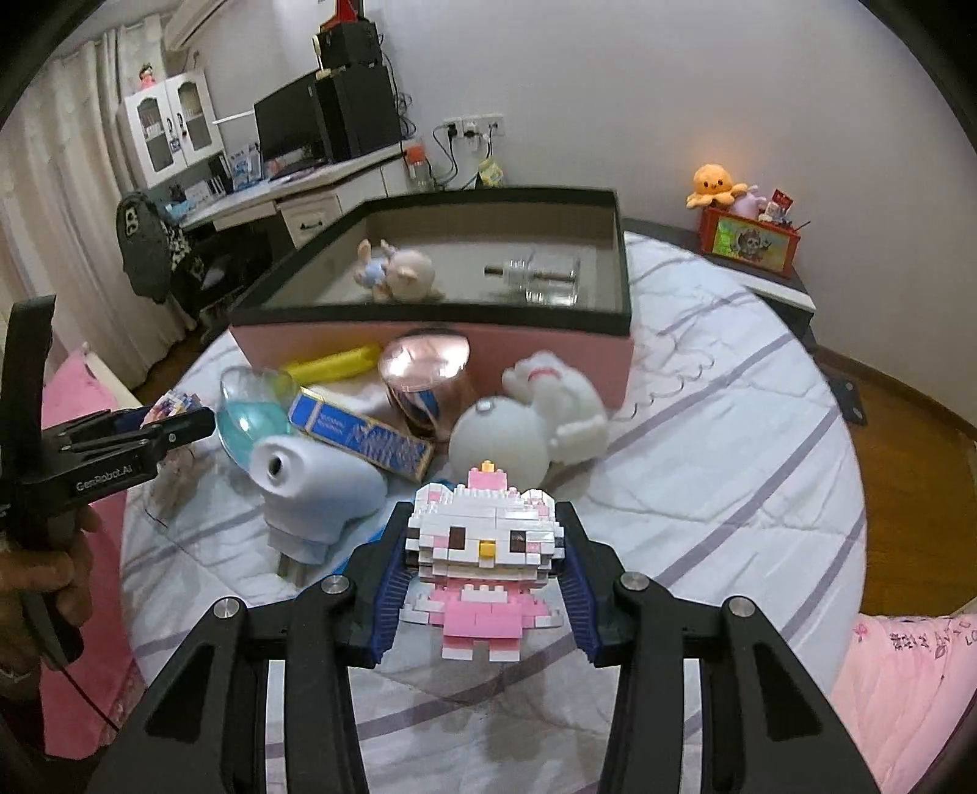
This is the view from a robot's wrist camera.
Compared with the orange box at pixel (x=758, y=244), the rose-gold cup at pixel (x=422, y=367) is, in distance from the camera, closer.
With respect to the orange box at pixel (x=758, y=244), the rose-gold cup at pixel (x=422, y=367) is positioned to the left in the frame.
In this shot, the vertical image direction of the orange box at pixel (x=758, y=244) with respect to the rose-gold cup at pixel (x=422, y=367) is up.
